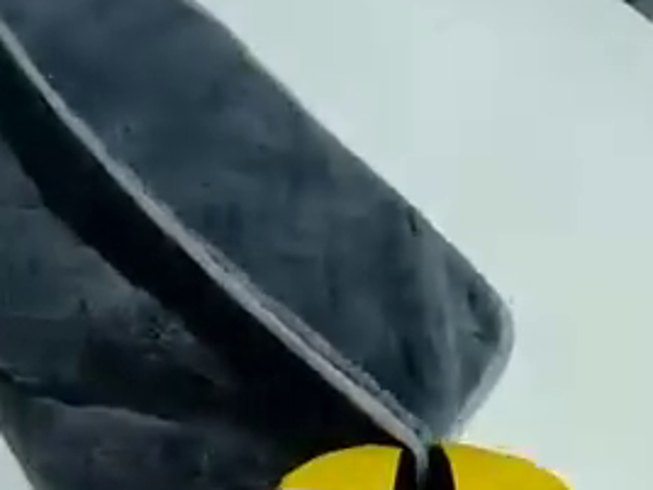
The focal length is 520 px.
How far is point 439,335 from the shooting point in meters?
0.206

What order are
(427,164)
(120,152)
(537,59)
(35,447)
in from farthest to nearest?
(537,59) > (427,164) > (120,152) > (35,447)

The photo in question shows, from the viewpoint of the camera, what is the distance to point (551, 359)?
233 mm

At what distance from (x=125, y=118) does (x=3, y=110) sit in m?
0.064

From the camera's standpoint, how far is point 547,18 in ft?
1.714

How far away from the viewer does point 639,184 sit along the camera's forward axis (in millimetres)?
359

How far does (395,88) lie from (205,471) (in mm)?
264

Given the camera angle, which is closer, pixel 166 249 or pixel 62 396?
pixel 62 396

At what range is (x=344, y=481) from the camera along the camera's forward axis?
9.4 centimetres

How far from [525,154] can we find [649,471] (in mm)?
221

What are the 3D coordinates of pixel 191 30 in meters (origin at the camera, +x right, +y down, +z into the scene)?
(-0.086, -0.126, 0.286)

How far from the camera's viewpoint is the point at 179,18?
0.291 m

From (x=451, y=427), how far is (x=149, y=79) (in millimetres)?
222

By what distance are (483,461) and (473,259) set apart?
0.565ft

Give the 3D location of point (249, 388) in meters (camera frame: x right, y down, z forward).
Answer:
(-0.028, 0.050, 0.173)

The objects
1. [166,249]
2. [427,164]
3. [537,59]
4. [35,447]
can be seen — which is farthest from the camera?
[537,59]

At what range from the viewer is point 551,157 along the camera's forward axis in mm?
338

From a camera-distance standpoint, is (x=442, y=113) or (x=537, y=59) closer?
(x=442, y=113)

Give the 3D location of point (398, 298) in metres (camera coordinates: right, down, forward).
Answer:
(0.029, 0.022, 0.210)

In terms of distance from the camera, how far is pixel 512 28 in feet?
1.520

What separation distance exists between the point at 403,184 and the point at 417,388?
0.400 feet

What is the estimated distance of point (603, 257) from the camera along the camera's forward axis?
29.0 centimetres

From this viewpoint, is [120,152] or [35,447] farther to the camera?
[120,152]
